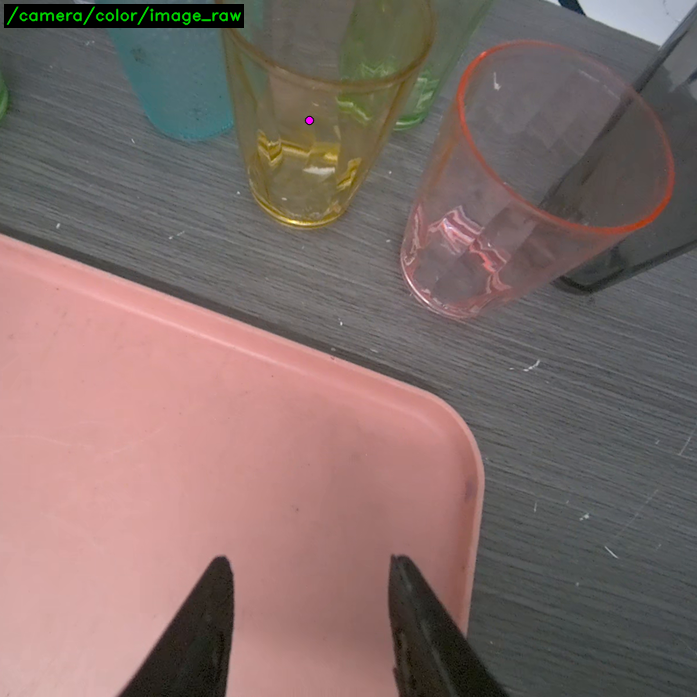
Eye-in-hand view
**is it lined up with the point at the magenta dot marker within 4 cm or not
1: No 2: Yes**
1

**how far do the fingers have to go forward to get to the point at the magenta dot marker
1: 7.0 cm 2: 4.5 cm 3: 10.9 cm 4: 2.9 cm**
3

